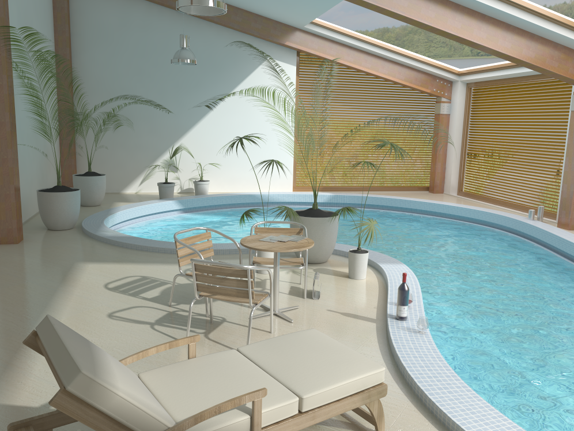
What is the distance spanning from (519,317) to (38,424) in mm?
5008

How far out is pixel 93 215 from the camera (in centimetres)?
929

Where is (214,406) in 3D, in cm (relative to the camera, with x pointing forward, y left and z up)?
(232, 33, -86)

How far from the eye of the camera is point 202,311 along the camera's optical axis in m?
4.98

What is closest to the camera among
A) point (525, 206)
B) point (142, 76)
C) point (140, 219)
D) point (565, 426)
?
point (565, 426)

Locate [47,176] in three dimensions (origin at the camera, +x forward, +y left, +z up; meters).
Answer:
(10.63, 4.98, 0.82)

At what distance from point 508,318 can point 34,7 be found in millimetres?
9761

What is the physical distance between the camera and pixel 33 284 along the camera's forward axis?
5.64 metres

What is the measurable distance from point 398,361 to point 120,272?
3656 mm

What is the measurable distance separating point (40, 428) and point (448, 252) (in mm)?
7301

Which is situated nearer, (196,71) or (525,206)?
(525,206)

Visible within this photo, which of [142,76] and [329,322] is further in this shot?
[142,76]

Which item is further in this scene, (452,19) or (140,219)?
(140,219)

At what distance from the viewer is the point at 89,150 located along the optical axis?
1235 centimetres

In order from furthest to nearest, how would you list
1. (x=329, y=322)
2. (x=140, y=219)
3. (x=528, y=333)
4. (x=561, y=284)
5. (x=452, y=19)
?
(x=140, y=219)
(x=452, y=19)
(x=561, y=284)
(x=528, y=333)
(x=329, y=322)

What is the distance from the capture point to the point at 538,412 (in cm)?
384

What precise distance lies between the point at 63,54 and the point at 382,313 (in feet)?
32.7

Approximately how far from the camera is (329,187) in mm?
14103

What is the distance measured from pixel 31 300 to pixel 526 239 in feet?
28.1

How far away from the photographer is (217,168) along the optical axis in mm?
13129

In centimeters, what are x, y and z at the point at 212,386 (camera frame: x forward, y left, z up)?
(269, 39, -90)

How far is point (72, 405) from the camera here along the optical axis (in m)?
1.98

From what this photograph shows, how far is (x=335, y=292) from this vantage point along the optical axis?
5654mm
